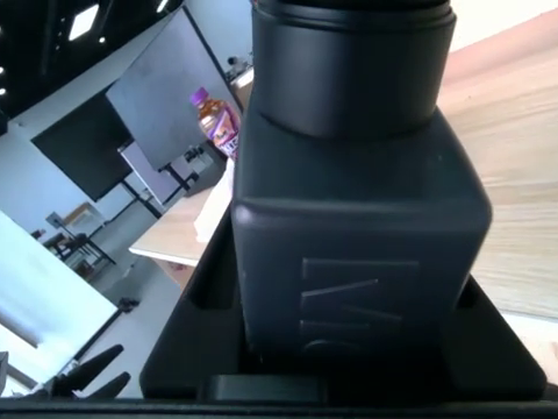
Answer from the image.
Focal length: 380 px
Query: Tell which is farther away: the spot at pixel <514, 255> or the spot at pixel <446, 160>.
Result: the spot at pixel <514, 255>
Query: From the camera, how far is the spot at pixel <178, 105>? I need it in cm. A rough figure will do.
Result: 114 cm
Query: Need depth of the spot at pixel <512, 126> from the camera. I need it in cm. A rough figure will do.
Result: 37 cm
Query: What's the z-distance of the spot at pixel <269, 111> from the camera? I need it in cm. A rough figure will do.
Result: 7 cm
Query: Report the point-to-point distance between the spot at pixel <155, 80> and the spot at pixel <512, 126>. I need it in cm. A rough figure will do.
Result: 101 cm
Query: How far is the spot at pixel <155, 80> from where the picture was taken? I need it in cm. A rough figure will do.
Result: 114 cm
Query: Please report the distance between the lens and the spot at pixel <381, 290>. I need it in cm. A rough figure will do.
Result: 6 cm
